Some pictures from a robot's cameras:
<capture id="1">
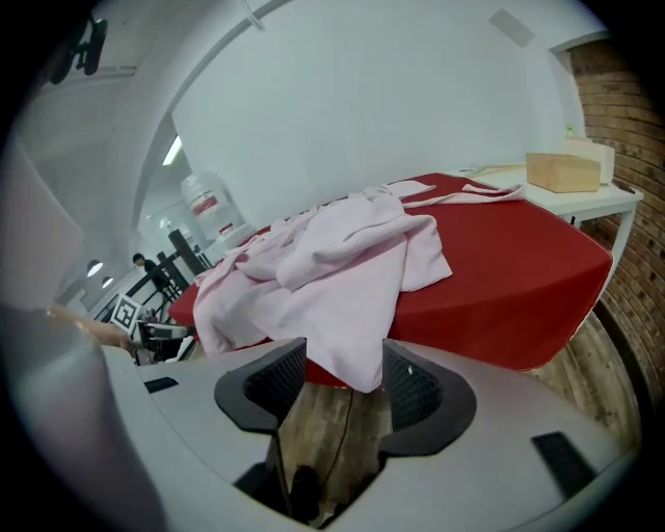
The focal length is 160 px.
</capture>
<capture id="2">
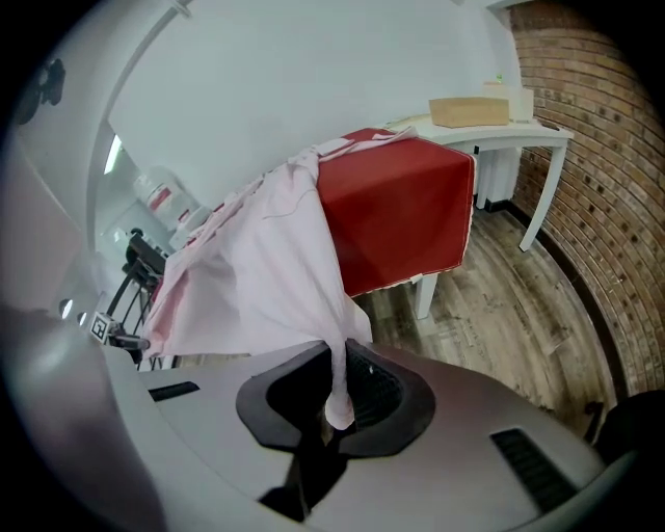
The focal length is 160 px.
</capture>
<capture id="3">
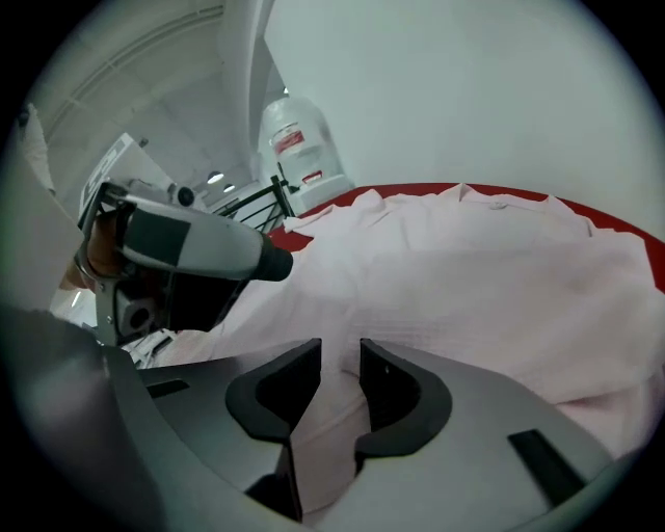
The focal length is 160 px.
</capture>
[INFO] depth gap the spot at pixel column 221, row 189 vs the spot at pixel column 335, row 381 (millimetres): 4159
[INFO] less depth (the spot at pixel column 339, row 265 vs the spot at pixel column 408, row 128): spot at pixel column 339, row 265
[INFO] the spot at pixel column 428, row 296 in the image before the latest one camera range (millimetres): 597
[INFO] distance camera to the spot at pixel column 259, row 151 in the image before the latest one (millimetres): 759
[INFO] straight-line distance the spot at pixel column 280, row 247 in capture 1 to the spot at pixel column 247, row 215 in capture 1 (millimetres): 867
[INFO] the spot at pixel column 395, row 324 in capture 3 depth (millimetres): 109
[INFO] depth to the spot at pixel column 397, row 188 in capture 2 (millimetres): 225
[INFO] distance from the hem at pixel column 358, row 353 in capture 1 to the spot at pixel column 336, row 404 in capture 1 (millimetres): 819
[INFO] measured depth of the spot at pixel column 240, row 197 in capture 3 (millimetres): 4717
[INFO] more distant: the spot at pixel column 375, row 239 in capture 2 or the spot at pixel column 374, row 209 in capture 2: spot at pixel column 375, row 239 in capture 2
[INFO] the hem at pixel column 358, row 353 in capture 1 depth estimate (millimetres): 132
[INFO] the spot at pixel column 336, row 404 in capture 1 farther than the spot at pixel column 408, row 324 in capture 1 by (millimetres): 508
